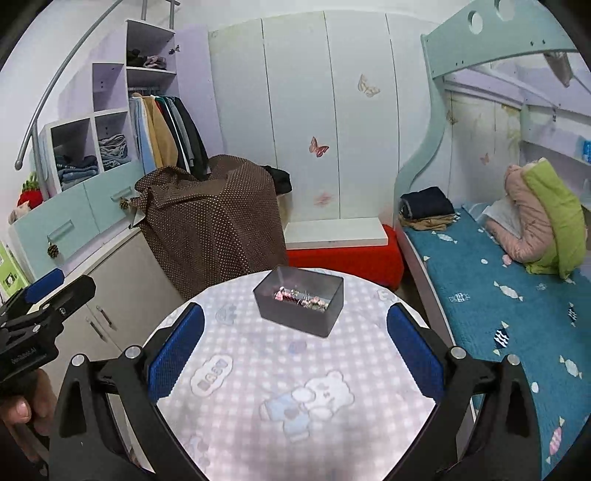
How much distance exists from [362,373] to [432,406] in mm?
125

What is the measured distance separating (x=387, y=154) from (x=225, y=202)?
1.04 meters

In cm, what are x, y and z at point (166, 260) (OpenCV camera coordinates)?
(-61.9, 9.3, 96.8)

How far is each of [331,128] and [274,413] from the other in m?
1.39

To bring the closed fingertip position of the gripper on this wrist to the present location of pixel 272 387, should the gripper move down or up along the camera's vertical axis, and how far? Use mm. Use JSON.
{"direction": "down", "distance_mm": 185}

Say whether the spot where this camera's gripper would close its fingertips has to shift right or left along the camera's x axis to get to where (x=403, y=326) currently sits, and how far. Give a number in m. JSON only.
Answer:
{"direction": "right", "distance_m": 0.048}

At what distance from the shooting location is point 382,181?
1368 millimetres

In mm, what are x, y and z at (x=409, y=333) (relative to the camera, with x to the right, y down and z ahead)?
(50, 40, 85)

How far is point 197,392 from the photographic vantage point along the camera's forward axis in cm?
28.4

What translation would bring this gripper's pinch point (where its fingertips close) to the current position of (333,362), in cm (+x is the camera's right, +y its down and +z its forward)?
(5.9, 15.6, 19.2)

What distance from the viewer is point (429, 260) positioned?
0.94 m

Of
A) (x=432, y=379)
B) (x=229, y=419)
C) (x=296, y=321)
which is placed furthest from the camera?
(x=296, y=321)

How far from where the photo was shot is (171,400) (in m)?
0.26

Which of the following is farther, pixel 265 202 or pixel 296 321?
pixel 265 202

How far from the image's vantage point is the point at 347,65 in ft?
3.43

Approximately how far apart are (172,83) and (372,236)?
1653 mm

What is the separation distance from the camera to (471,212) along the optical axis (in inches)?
47.89

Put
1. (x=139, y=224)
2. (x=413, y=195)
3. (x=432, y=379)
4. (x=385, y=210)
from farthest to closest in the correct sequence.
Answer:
1. (x=385, y=210)
2. (x=413, y=195)
3. (x=139, y=224)
4. (x=432, y=379)

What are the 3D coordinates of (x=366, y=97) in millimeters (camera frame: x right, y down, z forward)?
(428, -860, 1130)

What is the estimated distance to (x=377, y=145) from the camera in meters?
1.26

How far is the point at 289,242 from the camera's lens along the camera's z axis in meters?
1.34

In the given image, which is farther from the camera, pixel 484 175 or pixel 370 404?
pixel 484 175

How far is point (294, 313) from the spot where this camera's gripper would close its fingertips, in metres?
0.26

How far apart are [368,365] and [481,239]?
3.896 feet

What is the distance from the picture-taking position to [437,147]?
116.2cm

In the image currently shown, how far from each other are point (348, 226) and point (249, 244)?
73.3 cm

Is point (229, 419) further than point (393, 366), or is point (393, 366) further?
point (393, 366)
